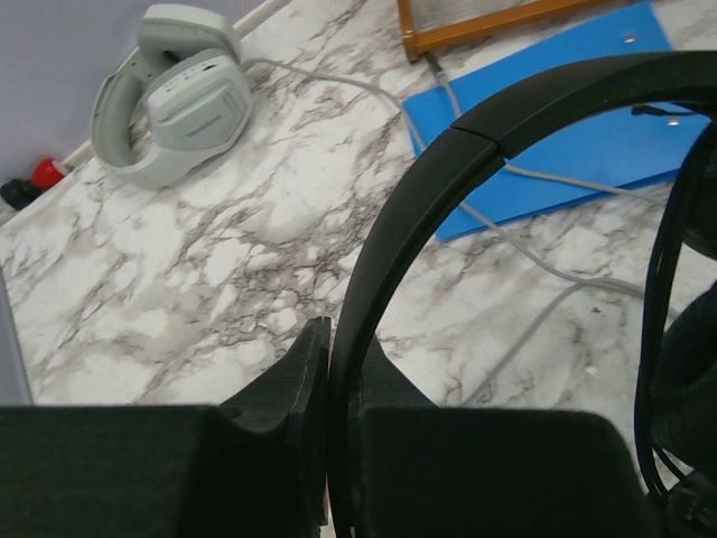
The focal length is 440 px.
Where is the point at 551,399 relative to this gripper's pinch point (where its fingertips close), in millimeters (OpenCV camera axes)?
(152, 77, 185)

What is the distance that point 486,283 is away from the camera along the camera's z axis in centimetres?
37.3

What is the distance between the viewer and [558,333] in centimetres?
34.6

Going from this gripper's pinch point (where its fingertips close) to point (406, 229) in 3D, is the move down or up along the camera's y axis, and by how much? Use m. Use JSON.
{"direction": "up", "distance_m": 0.027}

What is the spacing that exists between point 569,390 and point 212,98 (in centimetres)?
41.3

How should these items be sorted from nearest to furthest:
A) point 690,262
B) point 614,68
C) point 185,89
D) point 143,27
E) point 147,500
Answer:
point 147,500 < point 614,68 < point 690,262 < point 185,89 < point 143,27

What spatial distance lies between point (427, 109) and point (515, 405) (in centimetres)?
28.6

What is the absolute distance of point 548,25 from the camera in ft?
1.387

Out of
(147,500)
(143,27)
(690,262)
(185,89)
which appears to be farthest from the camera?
(143,27)

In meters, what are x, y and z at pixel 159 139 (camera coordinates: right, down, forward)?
(-0.203, -0.135, 0.437)

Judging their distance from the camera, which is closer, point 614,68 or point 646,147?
point 614,68

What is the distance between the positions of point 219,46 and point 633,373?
0.485 metres

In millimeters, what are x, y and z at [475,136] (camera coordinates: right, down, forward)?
(22, -26, 83)

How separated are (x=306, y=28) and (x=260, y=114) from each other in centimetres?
12.2

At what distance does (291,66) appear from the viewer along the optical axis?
501 millimetres

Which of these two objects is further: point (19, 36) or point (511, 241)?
point (19, 36)

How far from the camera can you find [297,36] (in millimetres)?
516

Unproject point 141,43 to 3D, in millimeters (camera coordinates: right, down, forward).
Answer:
(-235, -246, 462)

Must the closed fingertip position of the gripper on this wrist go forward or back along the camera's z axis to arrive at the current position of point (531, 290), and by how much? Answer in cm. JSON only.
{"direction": "forward", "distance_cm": 21.2}

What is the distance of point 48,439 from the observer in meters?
0.032

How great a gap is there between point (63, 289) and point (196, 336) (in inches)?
7.92

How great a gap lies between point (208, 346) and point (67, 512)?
0.428m

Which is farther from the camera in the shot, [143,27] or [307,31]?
[307,31]

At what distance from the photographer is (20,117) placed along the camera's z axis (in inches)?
20.33

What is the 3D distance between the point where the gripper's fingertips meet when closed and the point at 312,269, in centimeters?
27.9

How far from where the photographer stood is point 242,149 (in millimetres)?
490

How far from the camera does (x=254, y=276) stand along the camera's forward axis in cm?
44.0
